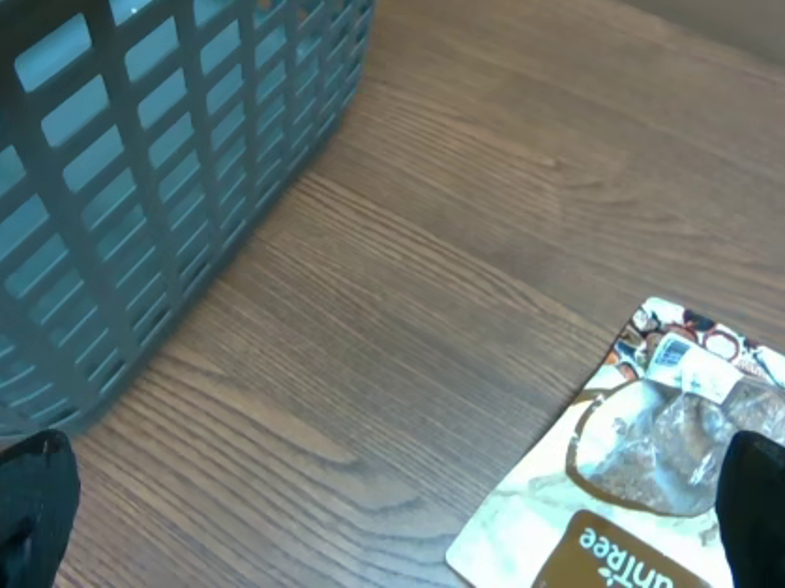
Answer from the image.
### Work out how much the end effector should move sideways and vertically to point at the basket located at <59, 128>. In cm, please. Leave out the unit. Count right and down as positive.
(-10.1, -2.5)

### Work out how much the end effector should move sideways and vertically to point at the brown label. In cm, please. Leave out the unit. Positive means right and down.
(10.4, 19.1)

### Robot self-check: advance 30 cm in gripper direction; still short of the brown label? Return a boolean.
false

